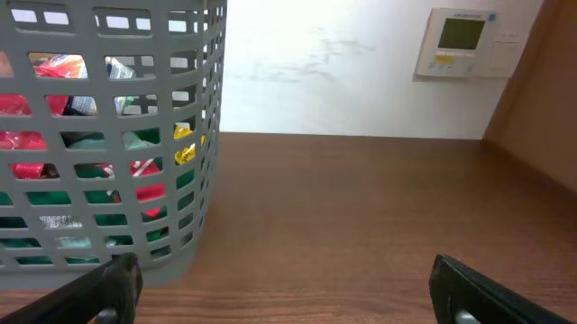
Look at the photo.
Distance of the spot at pixel [160, 202] from the lens? Answer: Approximately 0.226 metres
What's the distance to the white wall controller at pixel [462, 41] from the camera position? Answer: Approximately 0.563 metres
Please report the distance between the lens and the spot at pixel [151, 301]. Answer: Approximately 0.268 metres
Depth estimate for the spot at pixel [211, 278], please. Answer: Approximately 0.296 metres
